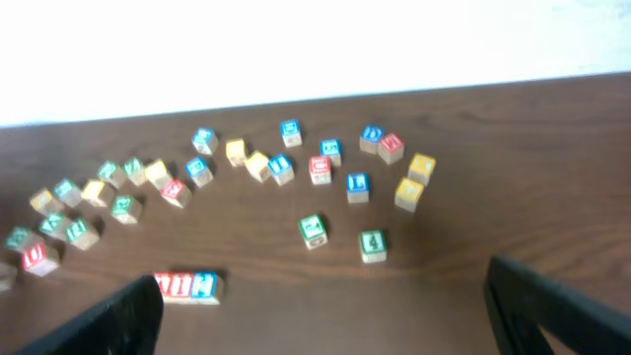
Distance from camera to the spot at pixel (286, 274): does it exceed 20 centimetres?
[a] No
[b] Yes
b
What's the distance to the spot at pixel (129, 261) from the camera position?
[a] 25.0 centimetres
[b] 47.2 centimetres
b
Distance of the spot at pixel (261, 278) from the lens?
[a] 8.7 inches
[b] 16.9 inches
b
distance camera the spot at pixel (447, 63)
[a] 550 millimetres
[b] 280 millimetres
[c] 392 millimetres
a
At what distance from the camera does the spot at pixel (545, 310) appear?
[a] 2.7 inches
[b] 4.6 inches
a
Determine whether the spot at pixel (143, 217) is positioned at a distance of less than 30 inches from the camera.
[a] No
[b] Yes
b
